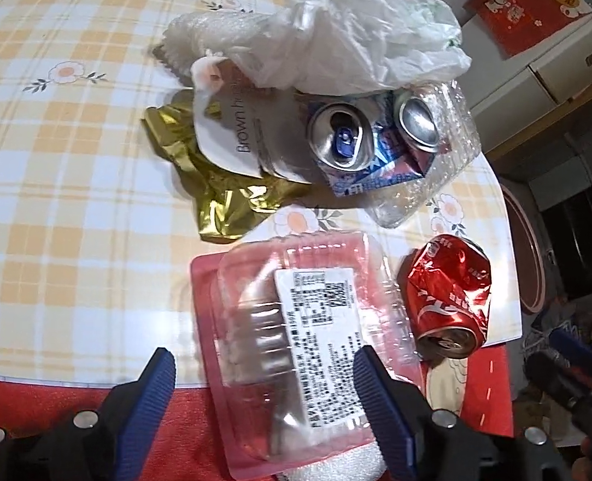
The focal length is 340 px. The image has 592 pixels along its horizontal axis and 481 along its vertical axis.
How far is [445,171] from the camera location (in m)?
0.30

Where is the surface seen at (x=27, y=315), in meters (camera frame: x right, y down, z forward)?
(-0.146, 0.038, 0.138)

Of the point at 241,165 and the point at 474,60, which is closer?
the point at 241,165

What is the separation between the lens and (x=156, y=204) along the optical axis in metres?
0.20

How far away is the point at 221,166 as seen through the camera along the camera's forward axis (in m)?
0.20

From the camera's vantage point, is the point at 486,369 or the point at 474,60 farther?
the point at 474,60

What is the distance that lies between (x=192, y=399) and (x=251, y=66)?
0.21 m

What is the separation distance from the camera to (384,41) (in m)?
0.15

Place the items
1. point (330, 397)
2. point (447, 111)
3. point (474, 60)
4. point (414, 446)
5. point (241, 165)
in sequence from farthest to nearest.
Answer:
1. point (474, 60)
2. point (447, 111)
3. point (241, 165)
4. point (330, 397)
5. point (414, 446)

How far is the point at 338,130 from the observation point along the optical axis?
225 mm

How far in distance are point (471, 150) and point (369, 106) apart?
5.83 inches

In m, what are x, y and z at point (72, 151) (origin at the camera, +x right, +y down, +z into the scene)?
(-0.146, -0.064, 0.184)

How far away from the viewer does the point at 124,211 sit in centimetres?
18.9

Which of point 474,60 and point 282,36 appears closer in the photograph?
point 282,36

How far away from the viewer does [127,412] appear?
6.6 centimetres

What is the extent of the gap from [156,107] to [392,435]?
0.23 metres

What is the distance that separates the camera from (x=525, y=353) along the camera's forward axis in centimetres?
174.0

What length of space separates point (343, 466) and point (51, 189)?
10.02 inches

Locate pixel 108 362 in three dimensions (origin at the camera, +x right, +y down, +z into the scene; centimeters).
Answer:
(-10.1, 6.5, 15.3)

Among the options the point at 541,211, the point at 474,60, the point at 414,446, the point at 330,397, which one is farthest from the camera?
the point at 541,211

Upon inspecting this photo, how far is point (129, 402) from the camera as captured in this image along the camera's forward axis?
0.07 m

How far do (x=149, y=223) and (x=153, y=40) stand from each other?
0.19m

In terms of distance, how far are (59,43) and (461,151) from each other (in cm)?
39.9
